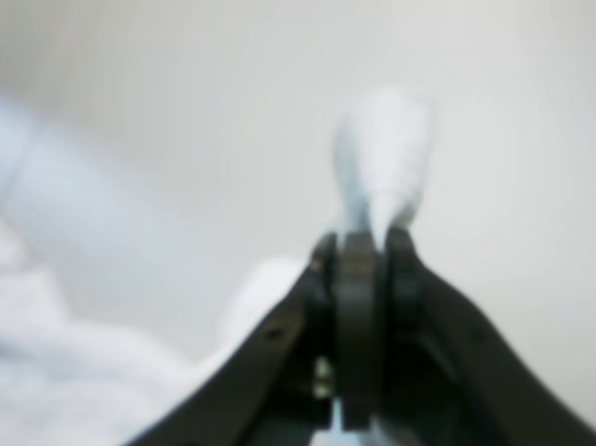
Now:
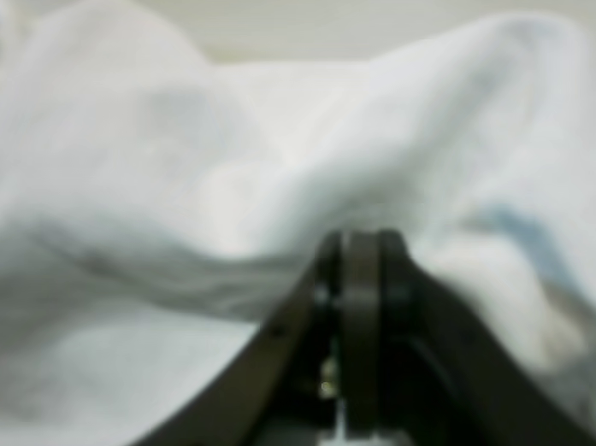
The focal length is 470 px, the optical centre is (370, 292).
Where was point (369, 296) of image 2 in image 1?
moved
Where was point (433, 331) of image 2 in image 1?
on the gripper
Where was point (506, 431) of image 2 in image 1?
on the gripper
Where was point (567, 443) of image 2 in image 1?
on the gripper
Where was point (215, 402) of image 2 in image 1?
on the gripper
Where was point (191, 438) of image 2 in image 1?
on the gripper
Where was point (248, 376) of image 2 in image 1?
on the gripper
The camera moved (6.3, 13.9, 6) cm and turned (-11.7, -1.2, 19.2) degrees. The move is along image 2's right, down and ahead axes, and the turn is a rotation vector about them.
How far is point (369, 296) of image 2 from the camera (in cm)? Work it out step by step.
Match in image 1: it moved, so can't triangulate
Depth ≈ 9.3 cm
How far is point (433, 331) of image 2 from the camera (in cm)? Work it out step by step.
Match in image 1: it moves with the camera, so can't triangulate
Depth ≈ 8.3 cm
